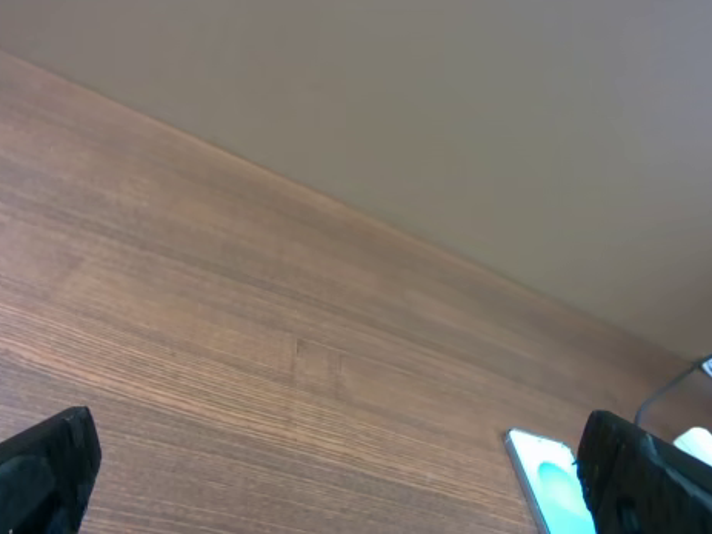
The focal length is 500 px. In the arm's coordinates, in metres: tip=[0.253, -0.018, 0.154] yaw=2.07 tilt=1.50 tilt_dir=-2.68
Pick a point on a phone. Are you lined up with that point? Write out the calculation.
Phone: at (542, 457)
Where the gripper would land, going straight down: below the image
Gap right in the image ≈ 0.263 m
Gap up in the image ≈ 0.197 m
Image right, in the arm's axes = (cos(yaw), sin(yaw)) = (cos(2.07), sin(2.07)) = (-0.479, 0.878)
Image up, in the arm's axes = (-sin(yaw), cos(yaw)) = (-0.878, -0.479)
Move = gap right * image right + gap up * image up = 0.263 * (-0.479, 0.878) + 0.197 * (-0.878, -0.479) = (-0.299, 0.137) m
Goal = tip + move = (0.253, -0.018) + (-0.299, 0.137) = (-0.046, 0.119) m
Distance to move = sqrt((-0.299)^2 + 0.137^2) = 0.329 m
Lined up (within 0.02 m)? 0.329 >= 0.02, so no
